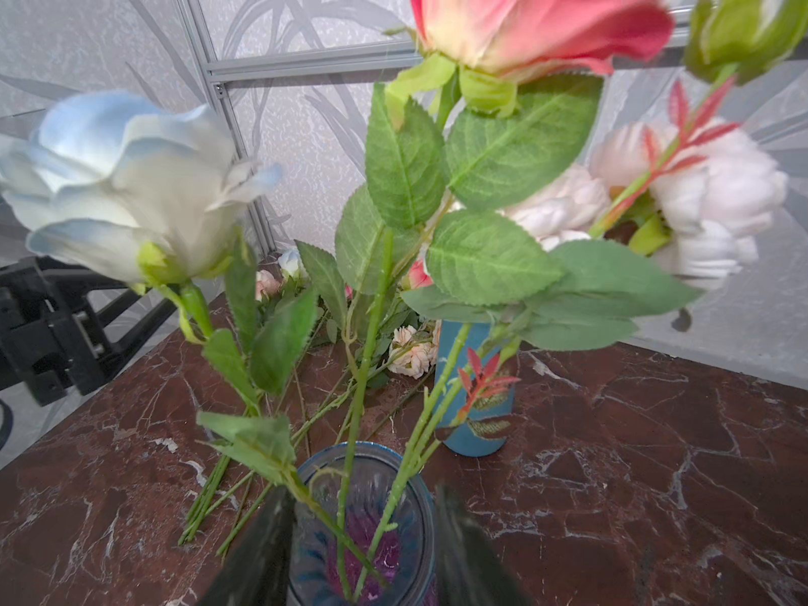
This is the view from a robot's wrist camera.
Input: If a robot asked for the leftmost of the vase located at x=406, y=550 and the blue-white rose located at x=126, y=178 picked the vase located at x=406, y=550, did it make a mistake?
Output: Yes.
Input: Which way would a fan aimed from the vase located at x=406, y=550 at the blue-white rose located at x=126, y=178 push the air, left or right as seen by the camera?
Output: Left.
